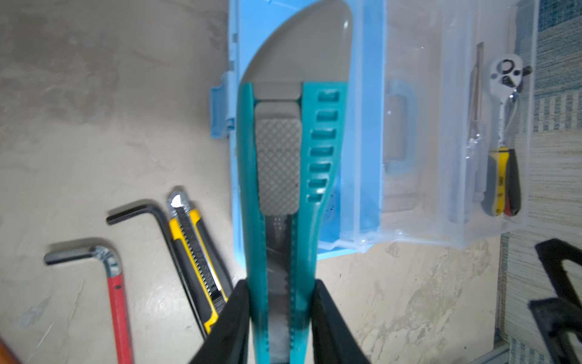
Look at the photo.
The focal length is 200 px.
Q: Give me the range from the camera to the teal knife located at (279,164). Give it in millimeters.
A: About 63 millimeters.
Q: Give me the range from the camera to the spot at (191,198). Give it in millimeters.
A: About 218 millimeters.
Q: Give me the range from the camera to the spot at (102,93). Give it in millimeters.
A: About 188 millimeters.
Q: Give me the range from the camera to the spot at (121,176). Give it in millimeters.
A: About 195 millimeters.
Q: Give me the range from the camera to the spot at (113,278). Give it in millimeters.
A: About 189 millimeters.
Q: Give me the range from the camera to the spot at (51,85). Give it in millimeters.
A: About 175 millimeters.
